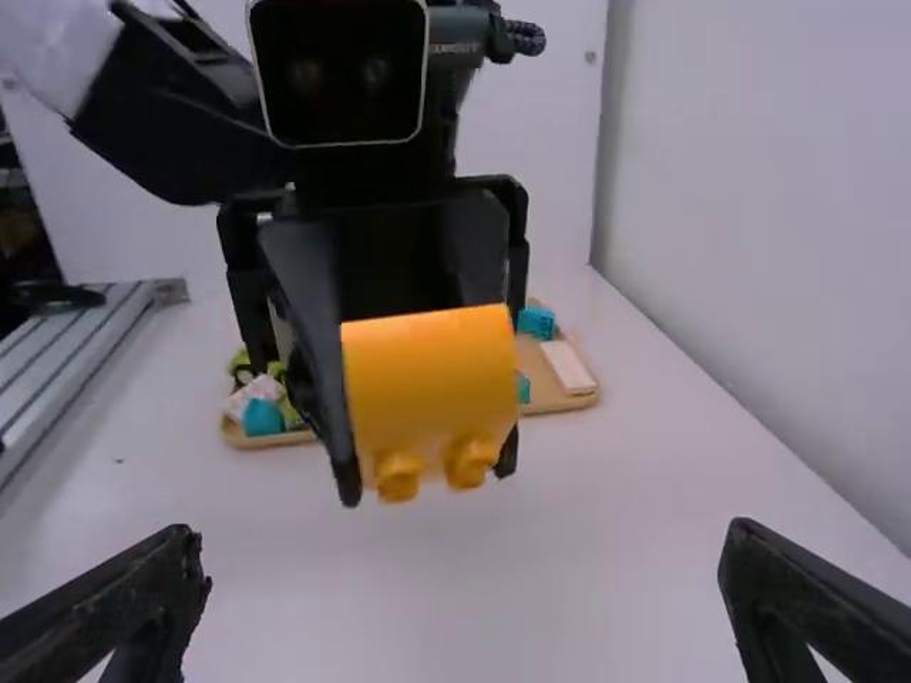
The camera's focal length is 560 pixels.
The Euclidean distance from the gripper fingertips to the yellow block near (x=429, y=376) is 3 centimeters.
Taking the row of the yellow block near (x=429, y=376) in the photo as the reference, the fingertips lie below it.
